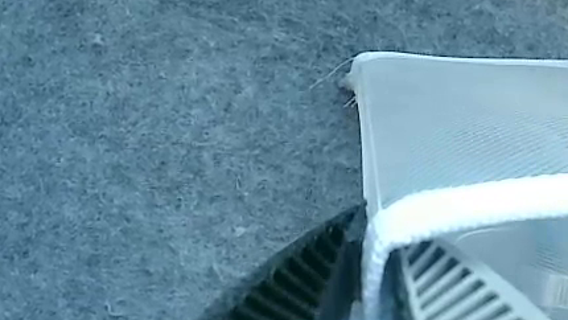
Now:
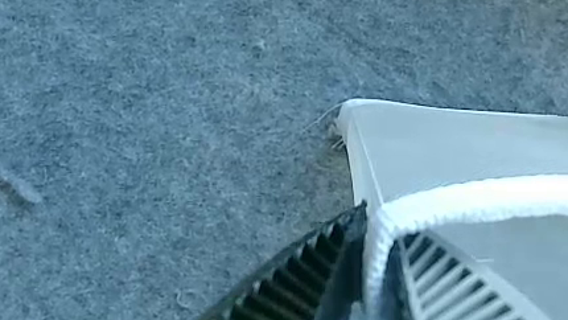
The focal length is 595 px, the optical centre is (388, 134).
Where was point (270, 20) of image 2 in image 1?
[95, 6]
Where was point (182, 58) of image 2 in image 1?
[23, 78]
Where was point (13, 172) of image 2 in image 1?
out of view
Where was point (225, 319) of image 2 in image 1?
on the gripper
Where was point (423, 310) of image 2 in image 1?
on the gripper
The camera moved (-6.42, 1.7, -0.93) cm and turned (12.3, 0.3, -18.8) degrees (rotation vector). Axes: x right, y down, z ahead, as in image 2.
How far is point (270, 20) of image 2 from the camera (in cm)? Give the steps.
Match in image 1: (95, 6)
Lens distortion: small
Without the rotation = (95, 6) rotated by (-12.3, -0.3, 18.8) degrees = (137, 49)
Parallax in x = 137 − 270 = -133 px
Pixels from centre = 137 − 388 = -251 px
Depth = (focal length × move right − pixels from centre × move ahead) / parallax = (595 × (-6.42) − (-251) × (-0.93)) / (-133) = (-3819.9 − 233.43) / (-133) = -4053.33 / (-133) = 30.5 cm
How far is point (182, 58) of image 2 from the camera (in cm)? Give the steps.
Match in image 1: (23, 78)
Lens distortion: small
Without the rotation = (23, 78) rotated by (-12.3, -0.3, 18.8) degrees = (42, 90)
Parallax in x = 42 − 182 = -140 px
Pixels from centre = 42 − 388 = -346 px
Depth = (focal length × move right − pixels from centre × move ahead) / parallax = (595 × (-6.42) − (-346) × (-0.93)) / (-140) = (-3819.9 − 321.78) / (-140) = -4141.68 / (-140) = 29.6 cm
